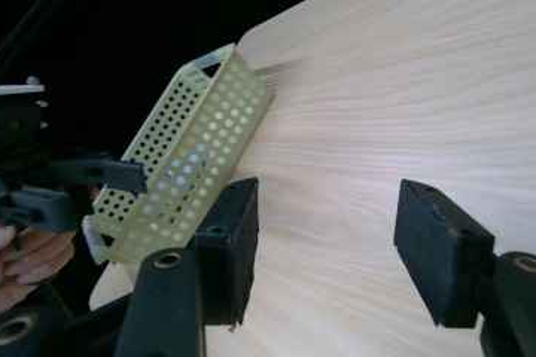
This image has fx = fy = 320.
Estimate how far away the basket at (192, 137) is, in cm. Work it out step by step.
Physical size ≈ 27.0 cm
Edge pixels: (116, 261), (243, 61)
Size in the image = sqrt((243 - 116)^2 + (261 - 61)^2) = 237 px
Distance from the camera = focal length * physical size / size in the image = 320 * 27.0 / 237 = 36.5 cm
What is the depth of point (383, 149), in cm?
25.6
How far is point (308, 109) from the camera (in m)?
0.359
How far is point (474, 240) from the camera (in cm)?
6.7
